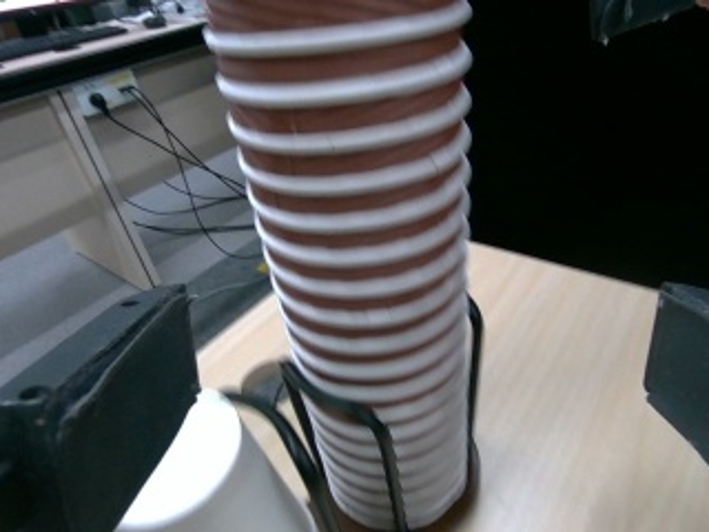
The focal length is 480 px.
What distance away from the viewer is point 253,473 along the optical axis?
18.1 centimetres

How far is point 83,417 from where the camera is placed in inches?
2.46

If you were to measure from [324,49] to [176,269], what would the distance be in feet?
5.38

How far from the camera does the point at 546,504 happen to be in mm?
279

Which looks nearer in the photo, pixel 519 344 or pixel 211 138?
pixel 519 344

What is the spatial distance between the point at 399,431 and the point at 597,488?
0.503 feet

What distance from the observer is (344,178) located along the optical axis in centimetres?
15.1

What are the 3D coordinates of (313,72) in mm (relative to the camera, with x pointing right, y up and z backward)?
(-11, 54, -134)

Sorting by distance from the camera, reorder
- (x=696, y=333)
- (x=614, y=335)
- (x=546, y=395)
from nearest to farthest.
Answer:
1. (x=696, y=333)
2. (x=546, y=395)
3. (x=614, y=335)

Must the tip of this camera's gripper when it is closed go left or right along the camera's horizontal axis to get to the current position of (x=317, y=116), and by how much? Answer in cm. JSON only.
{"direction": "left", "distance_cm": 2.7}

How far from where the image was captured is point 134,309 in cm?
8.0

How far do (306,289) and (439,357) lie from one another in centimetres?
6.6

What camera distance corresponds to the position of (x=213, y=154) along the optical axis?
5.287 feet

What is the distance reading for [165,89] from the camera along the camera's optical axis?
1.43m

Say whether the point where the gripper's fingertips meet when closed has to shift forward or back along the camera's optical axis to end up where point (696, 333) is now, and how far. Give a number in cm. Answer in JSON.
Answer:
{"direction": "back", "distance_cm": 3.7}

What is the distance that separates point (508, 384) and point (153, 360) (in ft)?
1.05

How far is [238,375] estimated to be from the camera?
40.6 centimetres

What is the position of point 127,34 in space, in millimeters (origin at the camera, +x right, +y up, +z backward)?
(-620, 635, -1350)

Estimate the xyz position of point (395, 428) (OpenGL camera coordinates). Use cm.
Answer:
(1.9, -7.4, -21.8)

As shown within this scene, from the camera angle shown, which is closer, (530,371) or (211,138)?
(530,371)

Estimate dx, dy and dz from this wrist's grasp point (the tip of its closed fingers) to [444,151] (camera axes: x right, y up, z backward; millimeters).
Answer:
(13, 45, -43)

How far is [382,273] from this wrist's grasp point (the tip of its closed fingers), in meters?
0.06

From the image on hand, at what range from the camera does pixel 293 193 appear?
0.16 m

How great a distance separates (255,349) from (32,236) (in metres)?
1.16

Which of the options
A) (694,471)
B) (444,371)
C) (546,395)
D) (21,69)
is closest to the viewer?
(444,371)

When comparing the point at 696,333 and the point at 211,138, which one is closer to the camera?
the point at 696,333

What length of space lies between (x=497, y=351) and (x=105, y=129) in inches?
51.56
